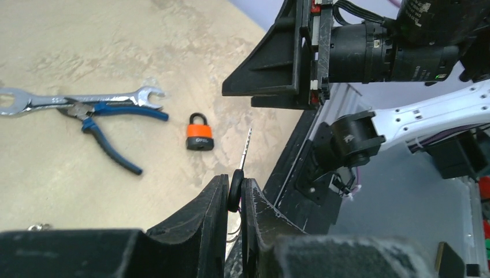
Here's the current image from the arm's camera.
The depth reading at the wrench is 34cm.
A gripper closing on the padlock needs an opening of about 4cm.
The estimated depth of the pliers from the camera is 36cm.
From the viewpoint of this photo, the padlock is 41cm away.
